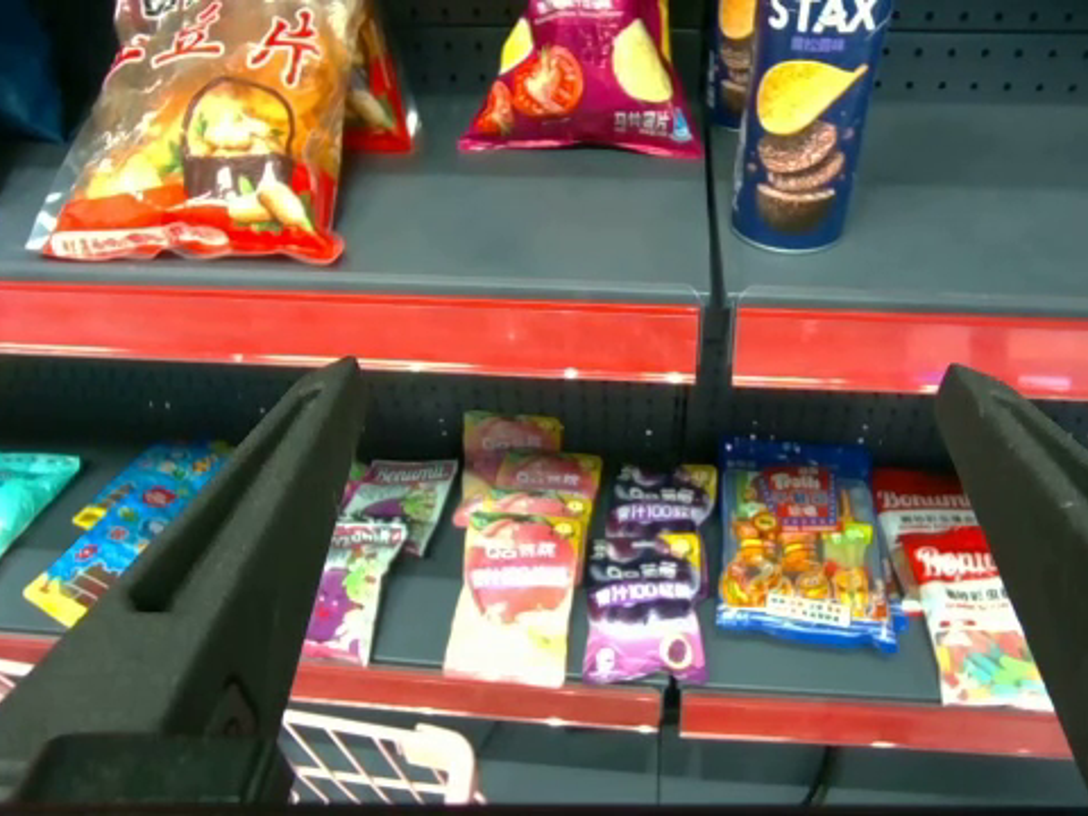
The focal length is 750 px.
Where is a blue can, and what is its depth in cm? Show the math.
Position in the image: (778, 121)
Edge pixels: (747, 113), (861, 129)
Apparent size = √((861 - 747)² + (129 - 113)²) = 115 px
Actual size ≈ 5.9 cm
Depth = focal length · actual size / apparent size = 750 · 5.9 / 115 = 38.5 cm
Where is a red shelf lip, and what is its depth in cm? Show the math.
Position in the image: (270, 327)
Edge pixels: (285, 364), (288, 290)
Apparent size = √((288 - 285)² + (364 - 290)²) = 74 px
Actual size ≈ 4.1 cm
Depth = focal length · actual size / apparent size = 750 · 4.1 / 74 = 41.6 cm
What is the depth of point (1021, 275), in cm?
39.6
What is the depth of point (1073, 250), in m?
0.419
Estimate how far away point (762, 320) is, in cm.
38.1
